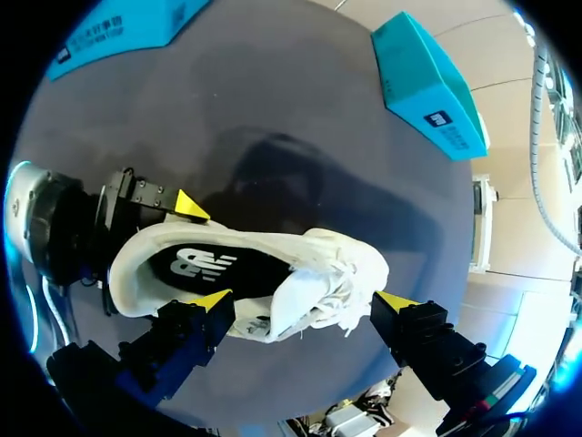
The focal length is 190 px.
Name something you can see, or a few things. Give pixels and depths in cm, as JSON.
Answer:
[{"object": "tongue", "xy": [332, 278], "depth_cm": 14.3}, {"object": "dark insole", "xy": [205, 269], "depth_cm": 15.3}]

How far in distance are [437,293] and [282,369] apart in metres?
0.47

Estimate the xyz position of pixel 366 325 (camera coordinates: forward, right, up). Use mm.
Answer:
(298, 114, -183)

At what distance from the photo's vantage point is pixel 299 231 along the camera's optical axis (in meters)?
0.24

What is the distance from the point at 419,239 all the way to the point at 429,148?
23.6 cm

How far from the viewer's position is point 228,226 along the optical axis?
7.82 inches

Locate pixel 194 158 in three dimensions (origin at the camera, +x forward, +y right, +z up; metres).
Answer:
(0.178, -0.121, 0.072)

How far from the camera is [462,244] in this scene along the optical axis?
51.0 centimetres

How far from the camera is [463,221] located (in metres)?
0.51

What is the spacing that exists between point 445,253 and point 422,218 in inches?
7.29

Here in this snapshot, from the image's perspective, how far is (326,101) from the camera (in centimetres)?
24.8

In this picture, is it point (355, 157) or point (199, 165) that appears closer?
point (199, 165)

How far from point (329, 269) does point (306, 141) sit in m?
0.17

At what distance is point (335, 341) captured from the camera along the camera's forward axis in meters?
0.27

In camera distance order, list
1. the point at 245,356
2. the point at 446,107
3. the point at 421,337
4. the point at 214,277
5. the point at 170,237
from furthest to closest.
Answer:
1. the point at 446,107
2. the point at 245,356
3. the point at 214,277
4. the point at 170,237
5. the point at 421,337

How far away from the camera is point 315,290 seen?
5.13 inches

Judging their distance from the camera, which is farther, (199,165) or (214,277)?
(199,165)

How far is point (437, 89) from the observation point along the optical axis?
7.98 inches
